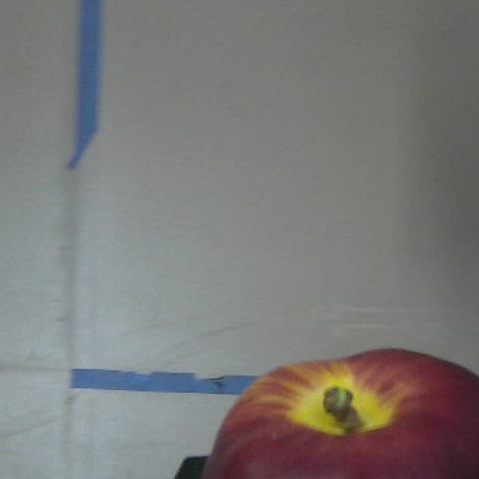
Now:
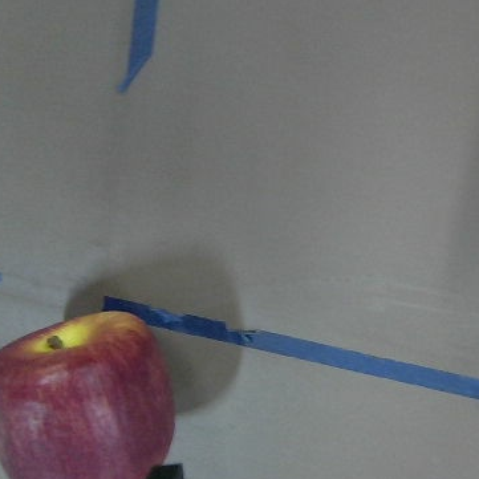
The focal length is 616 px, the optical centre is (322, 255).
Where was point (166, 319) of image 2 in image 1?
[135, 380]
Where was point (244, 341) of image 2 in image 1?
[215, 389]
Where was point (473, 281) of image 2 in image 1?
[420, 295]
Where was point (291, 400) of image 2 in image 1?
hidden
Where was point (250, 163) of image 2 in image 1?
[196, 219]
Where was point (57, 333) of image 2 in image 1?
moved
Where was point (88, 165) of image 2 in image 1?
[38, 244]
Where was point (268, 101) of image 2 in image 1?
[205, 159]
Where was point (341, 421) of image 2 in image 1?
hidden
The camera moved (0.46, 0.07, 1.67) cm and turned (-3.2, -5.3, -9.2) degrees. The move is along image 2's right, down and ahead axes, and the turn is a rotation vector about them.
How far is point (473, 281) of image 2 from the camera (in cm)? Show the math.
Match in image 1: (420, 295)
Lens distortion: small
With the camera's turn undone = (420, 295) rotated by (3.2, 5.3, 9.2) degrees = (474, 281)
Shift in x = 474 - 473 = 1 px, too small to triangulate
Estimated depth ≈ 26.8 cm
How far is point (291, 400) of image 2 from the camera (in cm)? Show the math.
Match in image 1: hidden, so can't triangulate
Estimated depth ≈ 29.2 cm
